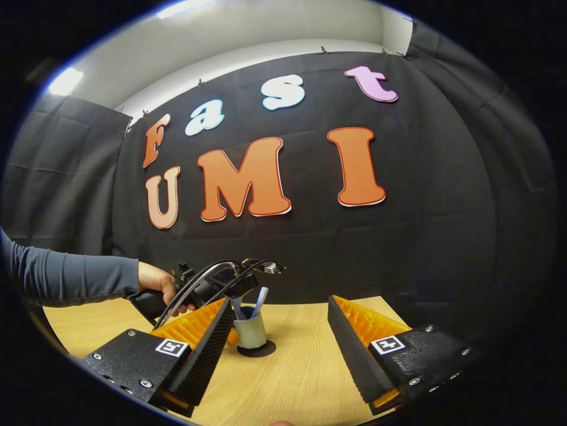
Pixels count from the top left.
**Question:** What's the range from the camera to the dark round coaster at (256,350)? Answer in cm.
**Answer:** 30.1 cm, roughly.

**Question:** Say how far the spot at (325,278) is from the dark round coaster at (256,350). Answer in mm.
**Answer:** The distance is about 326 mm.

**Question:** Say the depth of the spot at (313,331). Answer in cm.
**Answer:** 37.1 cm.

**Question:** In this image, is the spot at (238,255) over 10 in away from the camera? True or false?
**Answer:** true

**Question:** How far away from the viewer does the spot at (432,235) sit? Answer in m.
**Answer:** Around 0.447 m.

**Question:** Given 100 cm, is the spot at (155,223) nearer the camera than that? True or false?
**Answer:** true

